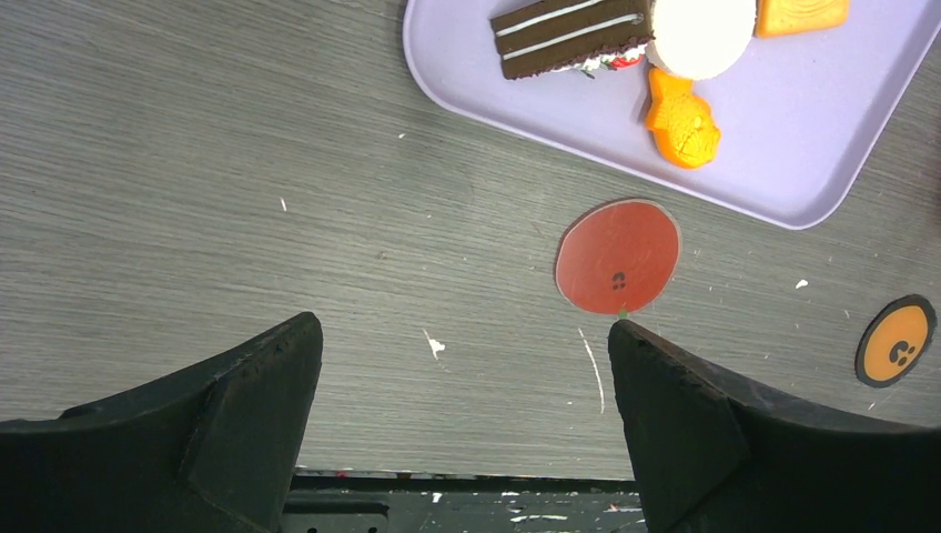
1. If the image is covered over from the bottom upward, is the chocolate cake slice at 554,33 hidden before the orange fish-shaped cookie at 687,136?
No.
2. If the robot kept only the right half of the image, would the orange coaster at 618,249 still be visible?
Yes.
3. If the orange coaster at 618,249 were slid sideways to the farther side edge of the photo, which edge would it reach, left or right?
Left.
